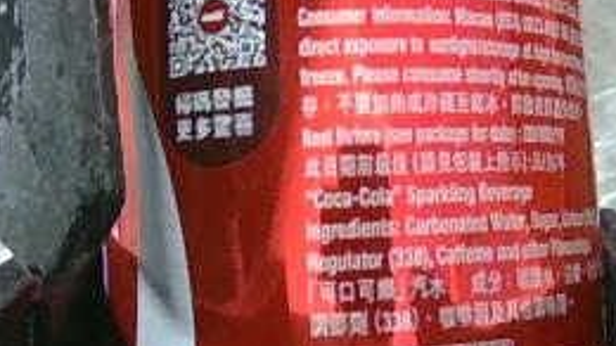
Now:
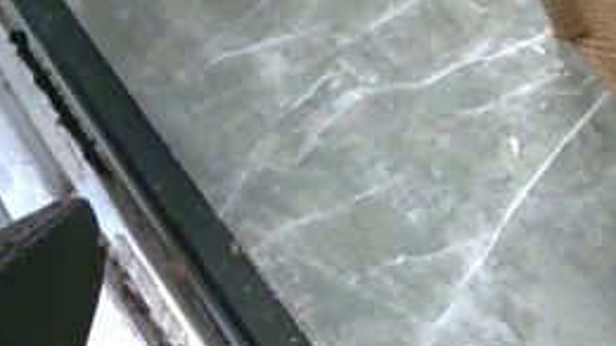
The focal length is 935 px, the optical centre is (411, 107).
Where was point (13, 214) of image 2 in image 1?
hidden
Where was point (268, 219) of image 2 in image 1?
hidden
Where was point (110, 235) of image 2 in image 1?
hidden
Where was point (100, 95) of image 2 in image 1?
hidden
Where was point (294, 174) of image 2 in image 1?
hidden
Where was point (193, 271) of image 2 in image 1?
hidden
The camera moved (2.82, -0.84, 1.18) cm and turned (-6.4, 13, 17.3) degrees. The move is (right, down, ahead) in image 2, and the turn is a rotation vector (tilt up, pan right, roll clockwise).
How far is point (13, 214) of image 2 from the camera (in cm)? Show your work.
Same point in image 1: hidden, so can't triangulate
Estimated depth ≈ 35.8 cm
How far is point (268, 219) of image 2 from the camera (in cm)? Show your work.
Same point in image 1: hidden, so can't triangulate
Estimated depth ≈ 31.1 cm
